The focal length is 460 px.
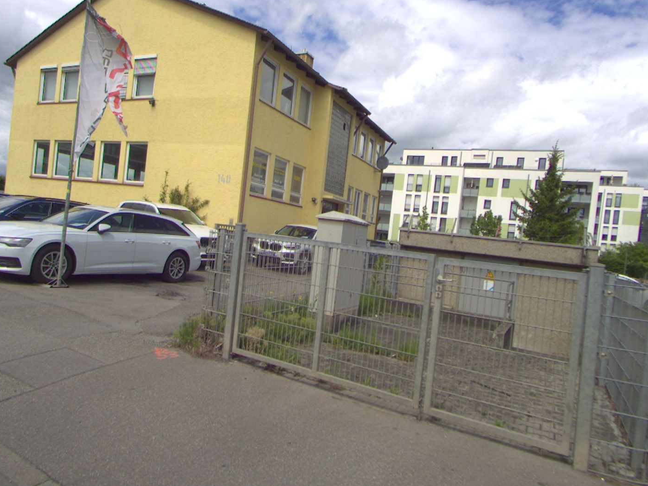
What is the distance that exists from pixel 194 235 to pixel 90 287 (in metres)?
3.07

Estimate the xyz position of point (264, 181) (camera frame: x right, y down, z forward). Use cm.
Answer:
(-232, -226, 1733)

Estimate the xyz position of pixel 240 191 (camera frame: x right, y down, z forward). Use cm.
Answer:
(-297, -176, 1587)

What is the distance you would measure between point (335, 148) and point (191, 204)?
7603 millimetres

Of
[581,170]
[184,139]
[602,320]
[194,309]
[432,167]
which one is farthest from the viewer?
[432,167]

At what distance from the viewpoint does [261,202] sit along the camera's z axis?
1715 centimetres

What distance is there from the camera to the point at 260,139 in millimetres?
16555

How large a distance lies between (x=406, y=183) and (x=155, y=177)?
5343cm

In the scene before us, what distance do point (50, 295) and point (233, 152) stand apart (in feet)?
33.2

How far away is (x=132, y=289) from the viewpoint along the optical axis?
8524mm

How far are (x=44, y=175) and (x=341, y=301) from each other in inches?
766

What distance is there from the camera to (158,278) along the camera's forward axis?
10381 mm

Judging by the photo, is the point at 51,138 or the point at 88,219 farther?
the point at 51,138

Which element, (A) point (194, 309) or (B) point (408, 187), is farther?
(B) point (408, 187)

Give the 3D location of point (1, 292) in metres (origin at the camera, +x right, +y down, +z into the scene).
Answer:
(-4.75, 0.69, 6.38)

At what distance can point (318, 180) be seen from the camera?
20.2 metres

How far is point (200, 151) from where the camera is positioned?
16620mm

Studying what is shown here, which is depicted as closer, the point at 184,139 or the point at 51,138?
the point at 184,139

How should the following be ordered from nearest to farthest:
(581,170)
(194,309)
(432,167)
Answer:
(194,309)
(581,170)
(432,167)

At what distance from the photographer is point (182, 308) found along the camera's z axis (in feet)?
24.0

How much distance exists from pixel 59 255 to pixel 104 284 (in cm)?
129

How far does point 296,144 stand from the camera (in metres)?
19.2

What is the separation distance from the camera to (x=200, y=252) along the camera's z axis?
10.9 meters
